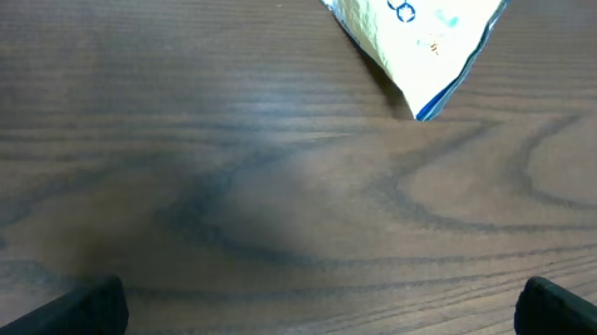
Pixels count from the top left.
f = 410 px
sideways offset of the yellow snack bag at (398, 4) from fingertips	4 cm to the right
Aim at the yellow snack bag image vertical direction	up
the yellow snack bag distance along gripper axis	17 cm
